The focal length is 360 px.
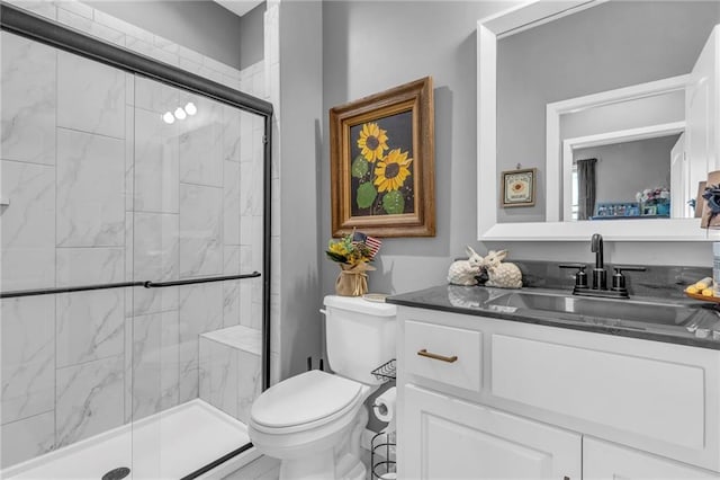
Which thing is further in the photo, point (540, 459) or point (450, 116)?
point (450, 116)

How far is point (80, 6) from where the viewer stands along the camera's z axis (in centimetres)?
183

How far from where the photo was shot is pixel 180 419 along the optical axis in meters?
1.93

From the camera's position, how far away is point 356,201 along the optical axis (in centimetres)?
191

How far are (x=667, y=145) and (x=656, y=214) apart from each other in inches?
8.7

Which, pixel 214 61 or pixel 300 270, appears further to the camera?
pixel 214 61

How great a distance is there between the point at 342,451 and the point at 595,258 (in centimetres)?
132

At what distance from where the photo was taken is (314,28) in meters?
2.04

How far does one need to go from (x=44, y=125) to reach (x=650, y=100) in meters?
2.38

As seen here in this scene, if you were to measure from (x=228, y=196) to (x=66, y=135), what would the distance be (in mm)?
745

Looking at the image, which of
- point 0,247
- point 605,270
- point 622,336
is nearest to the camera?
point 622,336

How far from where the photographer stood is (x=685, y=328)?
2.46 ft

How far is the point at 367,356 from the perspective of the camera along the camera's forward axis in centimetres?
155

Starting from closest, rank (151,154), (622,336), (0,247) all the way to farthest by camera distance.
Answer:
(622,336), (0,247), (151,154)

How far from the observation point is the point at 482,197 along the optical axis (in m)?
1.47

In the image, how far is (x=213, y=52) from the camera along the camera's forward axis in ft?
8.02

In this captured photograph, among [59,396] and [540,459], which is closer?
[540,459]

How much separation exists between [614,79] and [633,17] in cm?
20

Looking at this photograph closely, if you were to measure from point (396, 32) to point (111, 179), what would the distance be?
155 centimetres

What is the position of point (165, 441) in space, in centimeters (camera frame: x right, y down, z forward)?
(-96, 100, 178)

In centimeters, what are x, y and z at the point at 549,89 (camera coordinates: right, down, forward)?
(72, -57, 136)

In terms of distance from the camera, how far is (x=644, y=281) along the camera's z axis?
116 centimetres

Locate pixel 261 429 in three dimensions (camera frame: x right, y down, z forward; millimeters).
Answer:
(-351, 675, 1277)
